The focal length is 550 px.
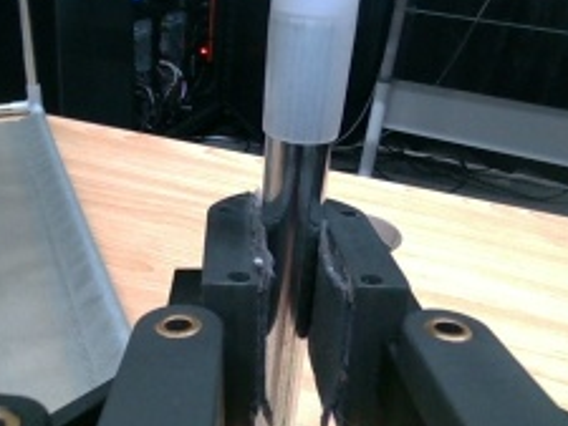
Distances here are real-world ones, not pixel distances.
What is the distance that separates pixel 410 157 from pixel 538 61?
483 mm

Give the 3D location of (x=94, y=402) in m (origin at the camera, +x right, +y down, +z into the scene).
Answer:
(-0.024, 0.024, 0.068)

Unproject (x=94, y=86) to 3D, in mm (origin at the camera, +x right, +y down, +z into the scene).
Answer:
(-509, -339, 1441)

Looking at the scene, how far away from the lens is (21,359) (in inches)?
9.80

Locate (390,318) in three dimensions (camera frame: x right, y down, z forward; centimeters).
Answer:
(1.5, 1.5, 7.8)

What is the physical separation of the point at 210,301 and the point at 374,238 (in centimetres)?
3.0

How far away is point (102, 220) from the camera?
0.358 meters

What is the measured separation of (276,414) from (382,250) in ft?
0.120

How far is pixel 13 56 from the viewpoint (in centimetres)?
137.0

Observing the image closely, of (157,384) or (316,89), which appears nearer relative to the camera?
(157,384)

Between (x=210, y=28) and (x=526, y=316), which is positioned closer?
(x=526, y=316)

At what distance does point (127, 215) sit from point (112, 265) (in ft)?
0.188

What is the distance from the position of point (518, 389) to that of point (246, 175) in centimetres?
38.2

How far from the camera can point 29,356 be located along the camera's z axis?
0.822 ft

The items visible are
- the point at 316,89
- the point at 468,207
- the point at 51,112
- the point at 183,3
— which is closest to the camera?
the point at 316,89

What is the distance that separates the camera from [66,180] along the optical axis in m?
0.394

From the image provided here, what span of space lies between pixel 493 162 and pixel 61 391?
1813 mm

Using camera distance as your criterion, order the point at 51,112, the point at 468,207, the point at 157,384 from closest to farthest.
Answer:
the point at 157,384 < the point at 468,207 < the point at 51,112

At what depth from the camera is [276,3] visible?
0.256 feet

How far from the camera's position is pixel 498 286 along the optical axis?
343 mm

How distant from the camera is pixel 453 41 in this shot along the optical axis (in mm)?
1652

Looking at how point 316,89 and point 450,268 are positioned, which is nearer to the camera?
point 316,89

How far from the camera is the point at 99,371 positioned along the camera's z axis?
24.8 cm
